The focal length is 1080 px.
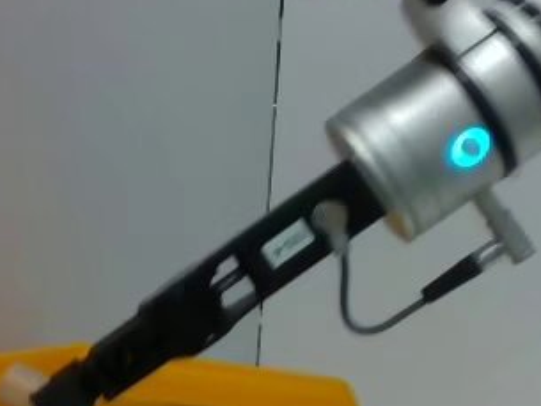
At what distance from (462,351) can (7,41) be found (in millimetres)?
428

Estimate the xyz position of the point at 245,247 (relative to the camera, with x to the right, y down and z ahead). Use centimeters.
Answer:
(-1.0, 1.7, 41.9)

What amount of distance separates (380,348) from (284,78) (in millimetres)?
239

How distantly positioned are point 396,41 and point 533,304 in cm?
23.4

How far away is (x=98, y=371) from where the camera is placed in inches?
17.10

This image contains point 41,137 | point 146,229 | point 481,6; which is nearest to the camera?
point 41,137

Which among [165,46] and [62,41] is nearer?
[62,41]

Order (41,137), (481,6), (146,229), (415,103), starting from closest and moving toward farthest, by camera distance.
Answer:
(415,103) < (41,137) < (146,229) < (481,6)

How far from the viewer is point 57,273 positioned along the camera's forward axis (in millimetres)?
675

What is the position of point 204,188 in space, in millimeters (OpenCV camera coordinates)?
(-50, -11, 826)

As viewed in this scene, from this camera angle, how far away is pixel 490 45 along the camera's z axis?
408 millimetres

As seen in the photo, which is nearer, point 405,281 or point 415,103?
point 415,103

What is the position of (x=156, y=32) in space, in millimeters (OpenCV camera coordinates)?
(-79, -118, 758)

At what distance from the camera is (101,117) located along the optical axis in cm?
70.7

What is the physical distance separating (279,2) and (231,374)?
1.326 ft

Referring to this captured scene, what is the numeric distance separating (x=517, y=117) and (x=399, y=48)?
1.576 feet

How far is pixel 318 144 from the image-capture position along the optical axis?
0.901 m

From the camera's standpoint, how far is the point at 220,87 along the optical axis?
0.837 metres

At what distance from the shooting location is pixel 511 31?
408 millimetres

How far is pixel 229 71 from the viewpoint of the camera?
849mm

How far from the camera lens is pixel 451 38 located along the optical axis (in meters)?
0.412

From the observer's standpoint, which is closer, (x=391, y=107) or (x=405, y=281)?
(x=391, y=107)

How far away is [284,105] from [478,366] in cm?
26.7
